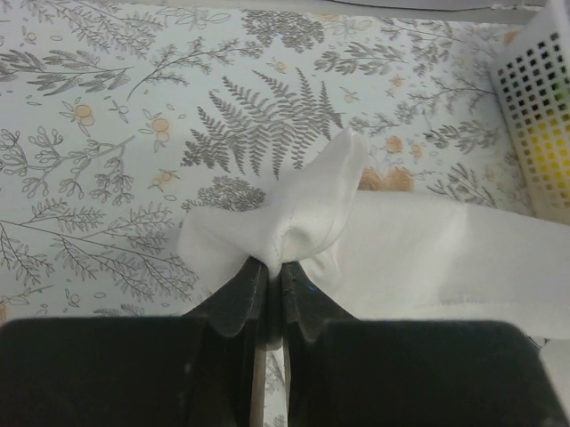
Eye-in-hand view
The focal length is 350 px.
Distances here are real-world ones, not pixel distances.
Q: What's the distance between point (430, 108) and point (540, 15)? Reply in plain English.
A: Looks like 11.8 cm.
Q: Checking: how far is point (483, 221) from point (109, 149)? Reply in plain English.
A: About 33.5 cm apart.
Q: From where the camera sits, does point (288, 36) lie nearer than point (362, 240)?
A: No
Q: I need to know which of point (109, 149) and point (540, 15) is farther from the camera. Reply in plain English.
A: Point (540, 15) is further.
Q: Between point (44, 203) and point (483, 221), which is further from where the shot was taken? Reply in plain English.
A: Point (483, 221).
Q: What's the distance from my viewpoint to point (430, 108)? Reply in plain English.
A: 37.1 cm, roughly.
